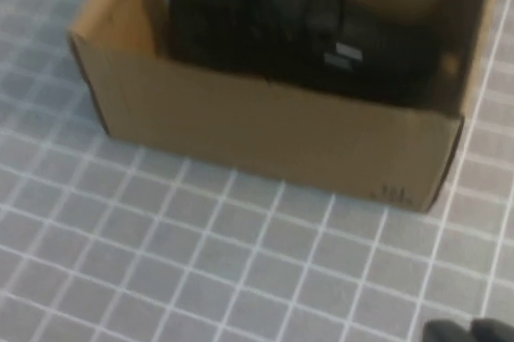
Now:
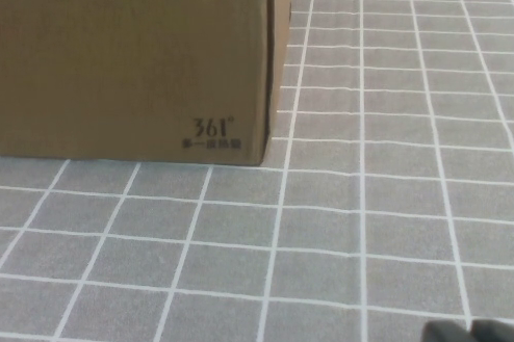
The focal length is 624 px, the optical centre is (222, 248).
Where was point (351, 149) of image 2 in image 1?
[500, 206]
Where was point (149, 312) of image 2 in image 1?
[333, 336]
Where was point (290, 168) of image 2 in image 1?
[448, 220]
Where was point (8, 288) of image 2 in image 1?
[248, 298]
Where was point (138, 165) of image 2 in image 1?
[333, 196]
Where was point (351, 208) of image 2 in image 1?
[485, 270]
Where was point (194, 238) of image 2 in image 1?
[367, 278]
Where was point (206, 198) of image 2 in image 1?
[380, 240]
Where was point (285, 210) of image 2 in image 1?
[436, 263]
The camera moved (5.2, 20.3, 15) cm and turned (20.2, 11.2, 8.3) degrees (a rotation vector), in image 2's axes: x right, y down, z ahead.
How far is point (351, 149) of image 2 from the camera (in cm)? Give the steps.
In image 1: (500, 206)
Lens distortion: small
Corrected for the turn = (500, 206) rotated by (-20.2, -11.2, -8.3) degrees = (376, 396)
Shift in y = 396 - 149 = 247 px
Pixels from centre = 396 - 248 = 148 px
Depth = (focal length * move down - pixels from centre * move ahead) / shift = (624 * 20.3 - 148 * 15) / 247 = (12667.2 - 2220) / 247 = 10447.2 / 247 = 42.3 cm
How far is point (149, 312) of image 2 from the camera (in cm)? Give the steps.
In image 1: (333, 336)
Lens distortion: small
Corrected for the turn = (333, 336) rotated by (-20.2, -11.2, -8.3) degrees = (245, 568)
Shift in y = 568 - 312 = 256 px
Pixels from centre = 568 - 248 = 320 px
Depth = (focal length * move down - pixels from centre * move ahead) / shift = (624 * 20.3 - 320 * 15) / 256 = (12667.2 - 4800) / 256 = 7867.2 / 256 = 30.7 cm
